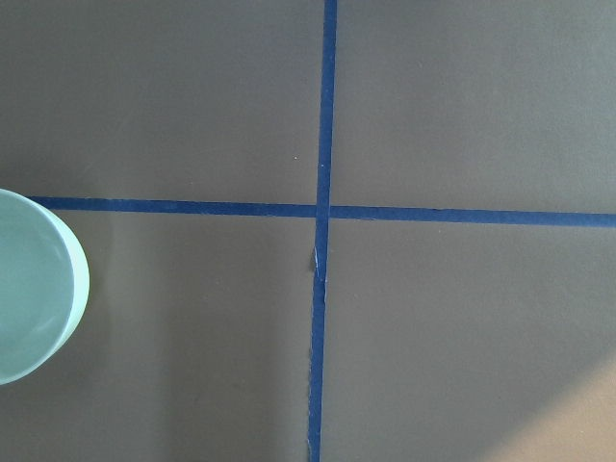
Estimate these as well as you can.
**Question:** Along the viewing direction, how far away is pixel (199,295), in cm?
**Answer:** 35.0 cm.

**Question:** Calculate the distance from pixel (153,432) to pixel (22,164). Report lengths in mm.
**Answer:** 239 mm.

